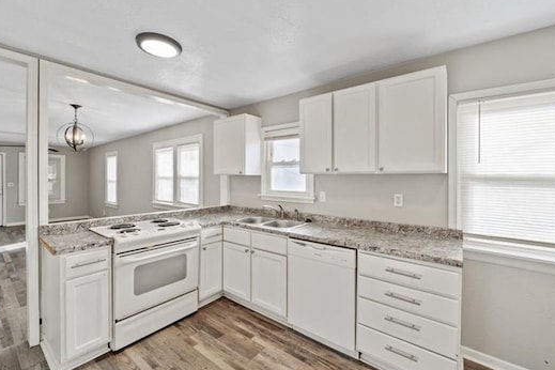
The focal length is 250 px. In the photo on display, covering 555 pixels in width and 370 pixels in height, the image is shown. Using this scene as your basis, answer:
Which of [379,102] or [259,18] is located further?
[379,102]

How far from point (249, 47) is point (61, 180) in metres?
8.56

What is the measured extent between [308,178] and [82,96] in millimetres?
3117

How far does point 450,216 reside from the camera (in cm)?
209

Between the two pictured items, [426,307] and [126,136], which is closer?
[426,307]

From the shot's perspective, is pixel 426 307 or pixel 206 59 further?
pixel 206 59

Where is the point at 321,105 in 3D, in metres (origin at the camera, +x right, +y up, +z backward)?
(0.43, 0.79, -2.50)

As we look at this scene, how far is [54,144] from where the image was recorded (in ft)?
24.9

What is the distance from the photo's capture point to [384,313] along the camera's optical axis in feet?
6.06

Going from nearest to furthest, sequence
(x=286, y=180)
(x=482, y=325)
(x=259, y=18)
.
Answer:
1. (x=259, y=18)
2. (x=482, y=325)
3. (x=286, y=180)

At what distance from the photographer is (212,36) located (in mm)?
1865

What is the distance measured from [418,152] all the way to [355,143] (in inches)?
20.4

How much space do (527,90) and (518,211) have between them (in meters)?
0.86

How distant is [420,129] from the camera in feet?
6.47

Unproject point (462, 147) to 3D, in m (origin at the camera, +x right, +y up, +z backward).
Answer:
(1.50, 0.31, -2.05)

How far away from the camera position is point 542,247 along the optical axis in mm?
1755

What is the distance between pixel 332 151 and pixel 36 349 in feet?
9.86

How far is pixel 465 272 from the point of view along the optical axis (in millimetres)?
2013

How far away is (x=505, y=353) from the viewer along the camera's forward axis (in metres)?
1.88

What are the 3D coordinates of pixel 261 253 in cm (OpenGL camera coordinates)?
(-16, -69, -259)

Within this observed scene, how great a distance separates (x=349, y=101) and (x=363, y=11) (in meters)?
0.81

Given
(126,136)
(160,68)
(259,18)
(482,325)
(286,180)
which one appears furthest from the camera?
(126,136)

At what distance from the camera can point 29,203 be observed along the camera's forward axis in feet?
6.76
